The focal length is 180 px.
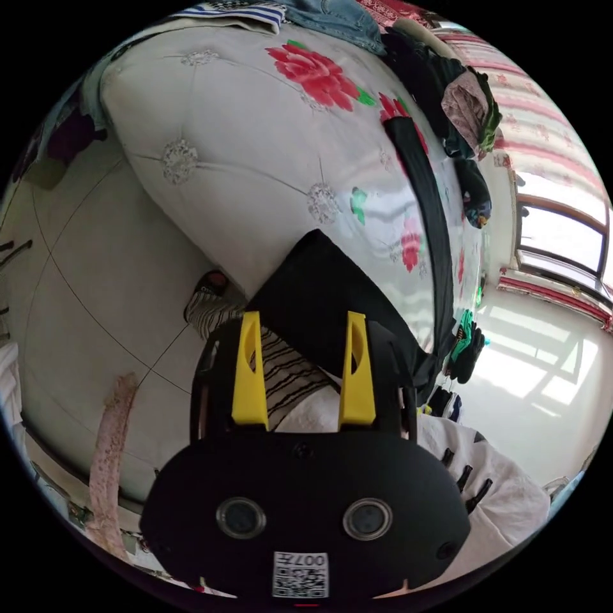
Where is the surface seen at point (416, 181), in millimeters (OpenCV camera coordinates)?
(166, -202, 205)

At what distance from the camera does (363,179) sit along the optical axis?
5.85 inches

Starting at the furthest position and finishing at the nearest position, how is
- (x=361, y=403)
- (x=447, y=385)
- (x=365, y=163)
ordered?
(x=447, y=385)
(x=365, y=163)
(x=361, y=403)

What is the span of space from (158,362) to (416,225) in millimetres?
1004

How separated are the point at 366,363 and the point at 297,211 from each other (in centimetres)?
11.3

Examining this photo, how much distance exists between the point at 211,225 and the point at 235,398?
0.109 m

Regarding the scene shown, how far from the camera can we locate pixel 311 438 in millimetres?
49

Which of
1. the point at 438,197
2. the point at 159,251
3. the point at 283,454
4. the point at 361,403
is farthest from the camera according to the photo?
the point at 159,251

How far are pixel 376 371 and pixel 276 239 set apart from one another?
0.107m

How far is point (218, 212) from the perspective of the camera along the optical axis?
10.1 centimetres

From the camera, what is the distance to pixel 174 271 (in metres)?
0.621

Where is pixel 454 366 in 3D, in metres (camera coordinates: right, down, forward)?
(0.815, 0.309, 0.782)

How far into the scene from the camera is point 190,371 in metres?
0.731

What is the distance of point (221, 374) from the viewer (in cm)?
7.3

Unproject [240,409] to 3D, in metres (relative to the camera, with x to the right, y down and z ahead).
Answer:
(-0.027, 0.039, 0.062)

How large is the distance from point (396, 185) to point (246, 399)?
0.270 metres

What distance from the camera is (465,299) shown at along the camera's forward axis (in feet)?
2.444

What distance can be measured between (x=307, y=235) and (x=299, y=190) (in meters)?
0.036

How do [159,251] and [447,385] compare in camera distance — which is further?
[447,385]

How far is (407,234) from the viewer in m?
0.213

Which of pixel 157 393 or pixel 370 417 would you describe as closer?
pixel 370 417

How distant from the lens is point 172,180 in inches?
3.17
